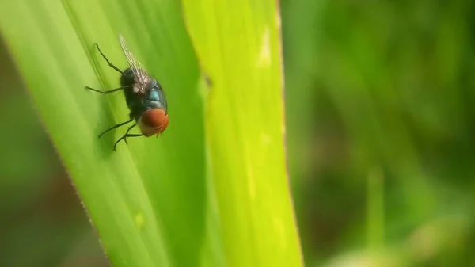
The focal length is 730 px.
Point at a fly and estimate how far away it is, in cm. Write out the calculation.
Pixel: (138, 98)
Edge pixels: (119, 36), (151, 135)
Size in the image = √((151 - 119)² + (135 - 36)²) = 104 px
True size ≈ 1.2 cm
Depth = focal length × true size / size in the image = 730 × 1.2 / 104 = 8.4 cm
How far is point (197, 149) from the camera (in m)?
0.08
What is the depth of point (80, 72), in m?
0.07
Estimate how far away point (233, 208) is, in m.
0.09
